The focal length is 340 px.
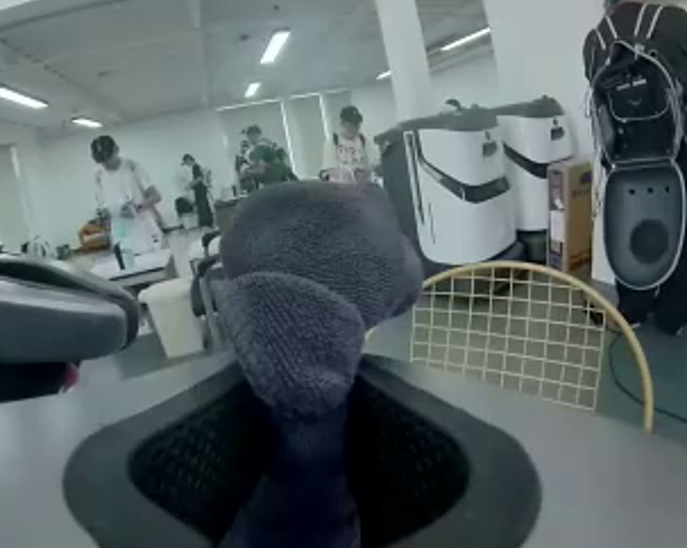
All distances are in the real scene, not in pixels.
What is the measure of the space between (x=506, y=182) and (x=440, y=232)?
468mm

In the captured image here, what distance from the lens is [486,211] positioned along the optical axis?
1727mm

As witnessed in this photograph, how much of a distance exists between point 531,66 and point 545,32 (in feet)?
0.813

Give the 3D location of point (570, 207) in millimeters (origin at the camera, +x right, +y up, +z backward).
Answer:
(1219, 301, -1664)

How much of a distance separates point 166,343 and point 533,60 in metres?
2.740

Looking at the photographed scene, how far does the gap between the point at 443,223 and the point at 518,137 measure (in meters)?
0.656

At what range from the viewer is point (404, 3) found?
1.872 meters

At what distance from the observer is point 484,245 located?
179.2 centimetres

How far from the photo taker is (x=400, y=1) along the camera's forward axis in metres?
1.858

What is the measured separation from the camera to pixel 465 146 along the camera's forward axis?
157.9 centimetres

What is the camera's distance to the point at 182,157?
13.388 ft

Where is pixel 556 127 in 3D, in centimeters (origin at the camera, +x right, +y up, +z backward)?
(127.0, 78.4, -172.6)

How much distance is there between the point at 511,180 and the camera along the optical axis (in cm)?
183.7

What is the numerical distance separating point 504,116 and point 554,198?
52.8cm

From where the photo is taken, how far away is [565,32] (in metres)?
1.487

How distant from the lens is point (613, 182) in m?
1.050

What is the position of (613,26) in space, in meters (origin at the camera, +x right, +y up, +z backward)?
(0.994, 0.796, -0.843)
